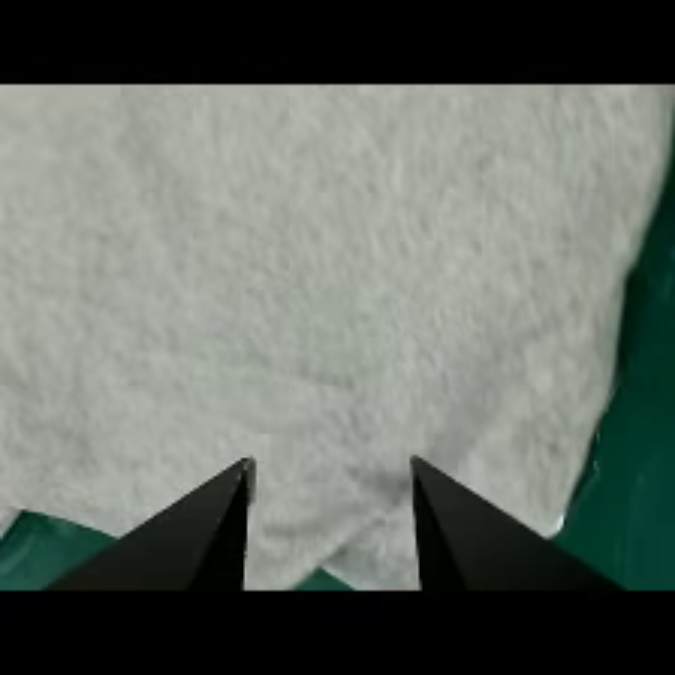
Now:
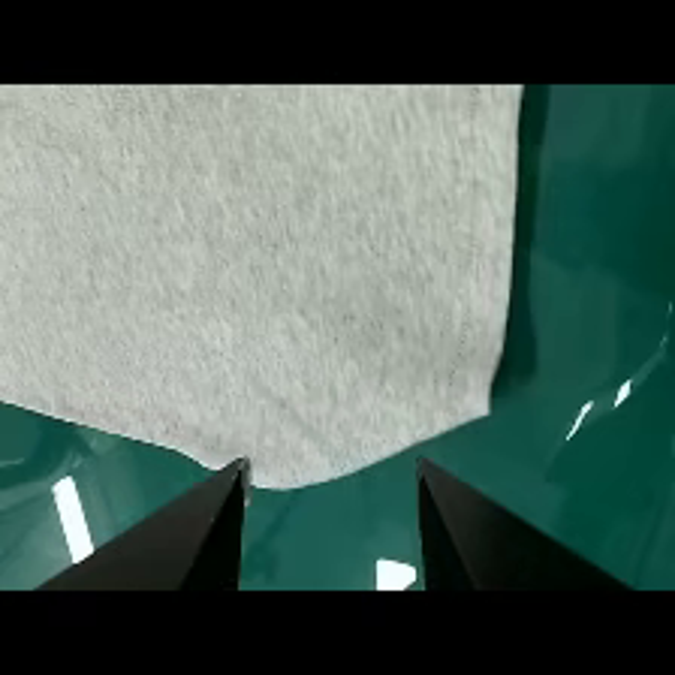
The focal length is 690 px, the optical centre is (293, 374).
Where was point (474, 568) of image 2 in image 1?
on the gripper
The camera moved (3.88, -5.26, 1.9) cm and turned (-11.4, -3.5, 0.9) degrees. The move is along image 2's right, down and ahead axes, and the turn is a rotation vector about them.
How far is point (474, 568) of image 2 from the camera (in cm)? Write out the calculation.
Match in image 1: it moves with the camera, so can't triangulate
Depth ≈ 12.9 cm
